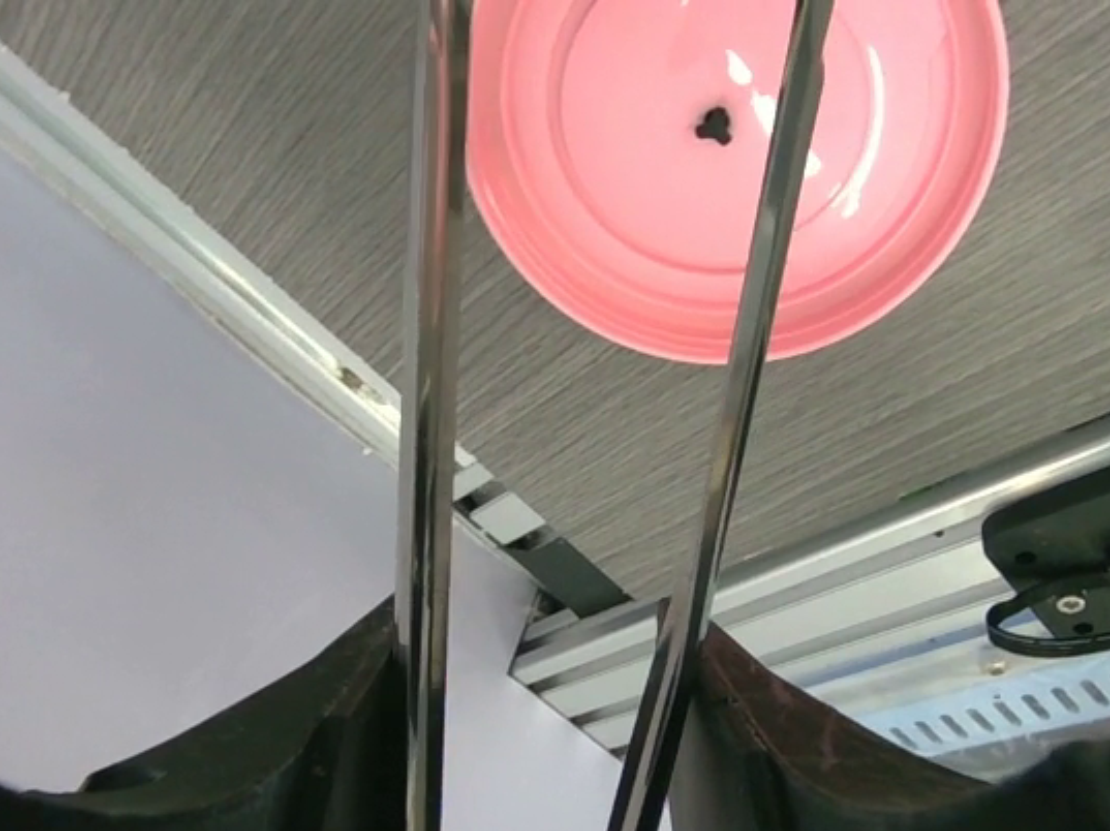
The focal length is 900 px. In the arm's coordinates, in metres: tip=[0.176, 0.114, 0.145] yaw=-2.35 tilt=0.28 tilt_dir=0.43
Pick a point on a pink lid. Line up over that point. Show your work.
Pink lid: at (625, 87)
Going straight down, the gripper lands at: (672, 240)
Offset right in the picture ≈ -0.015 m
Offset up in the picture ≈ 0.039 m
Picture right, in the arm's axes = (cos(yaw), sin(yaw)) = (cos(-2.35), sin(-2.35)) = (-0.703, -0.711)
Picture up, in the arm's axes = (-sin(yaw), cos(yaw)) = (0.711, -0.703)
Move = offset right × picture right + offset up × picture up = -0.015 × (-0.703, -0.711) + 0.039 × (0.711, -0.703) = (0.038, -0.017) m
Target = tip + move = (0.176, 0.114) + (0.038, -0.017) = (0.214, 0.097) m
Distance to move = √(0.038² + (-0.017)²) = 0.042 m
Lined up already (within 0.02 m)? 0.042 ≥ 0.02, so no
